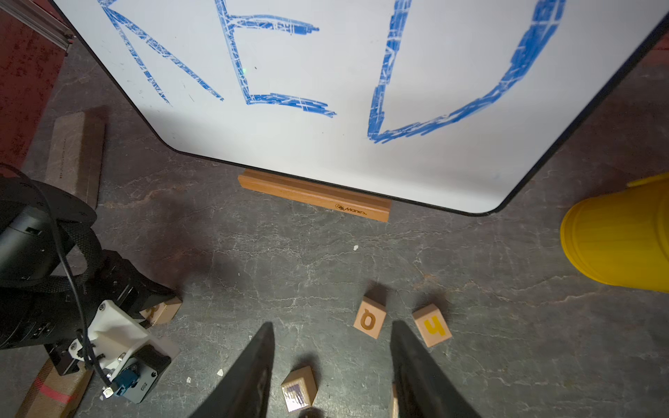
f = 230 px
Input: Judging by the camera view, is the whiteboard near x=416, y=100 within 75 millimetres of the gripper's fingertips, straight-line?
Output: No.
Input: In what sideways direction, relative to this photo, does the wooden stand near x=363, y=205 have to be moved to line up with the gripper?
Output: Left.
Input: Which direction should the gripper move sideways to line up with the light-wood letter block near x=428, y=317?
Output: Right.
